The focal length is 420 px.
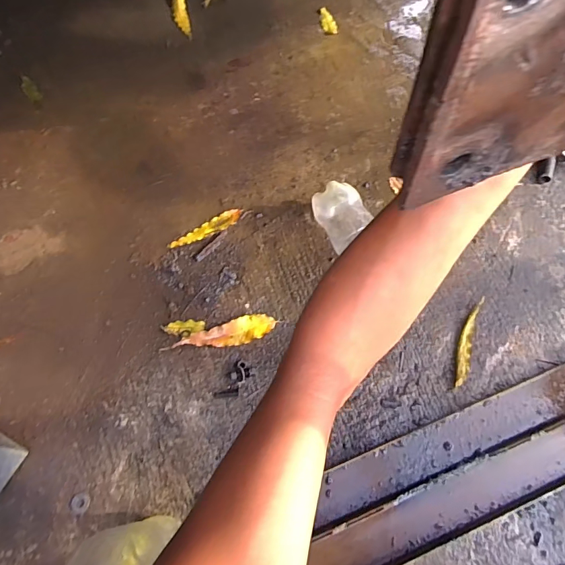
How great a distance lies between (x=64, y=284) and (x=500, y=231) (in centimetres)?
84.9

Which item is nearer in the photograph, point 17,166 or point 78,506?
point 78,506

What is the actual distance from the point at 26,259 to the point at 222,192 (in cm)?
40.1

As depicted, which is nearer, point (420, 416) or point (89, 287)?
point (420, 416)

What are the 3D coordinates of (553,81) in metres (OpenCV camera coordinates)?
(0.102, -0.076, 0.158)

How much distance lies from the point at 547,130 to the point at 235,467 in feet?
0.836

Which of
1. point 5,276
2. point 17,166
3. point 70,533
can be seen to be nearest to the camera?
point 70,533

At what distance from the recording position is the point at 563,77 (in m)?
0.158

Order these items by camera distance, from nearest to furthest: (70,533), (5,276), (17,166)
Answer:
(70,533) → (5,276) → (17,166)

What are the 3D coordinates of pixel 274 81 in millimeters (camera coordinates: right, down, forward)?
(-19, -489, 1014)

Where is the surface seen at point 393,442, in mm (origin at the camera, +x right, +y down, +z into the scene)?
(177, 254, 662)

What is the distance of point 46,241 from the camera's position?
0.834 meters

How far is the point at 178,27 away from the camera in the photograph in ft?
3.600

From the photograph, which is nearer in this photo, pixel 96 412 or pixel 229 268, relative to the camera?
pixel 96 412

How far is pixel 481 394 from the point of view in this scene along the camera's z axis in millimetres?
704

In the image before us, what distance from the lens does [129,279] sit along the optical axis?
30.89 inches

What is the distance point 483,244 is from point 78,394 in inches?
31.11

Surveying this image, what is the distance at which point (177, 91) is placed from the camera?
99.7 cm

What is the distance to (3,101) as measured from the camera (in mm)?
1018

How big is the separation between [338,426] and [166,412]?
0.942 ft

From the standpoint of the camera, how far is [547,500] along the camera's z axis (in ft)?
2.125

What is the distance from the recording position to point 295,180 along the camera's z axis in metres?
0.892

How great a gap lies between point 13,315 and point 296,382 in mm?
691
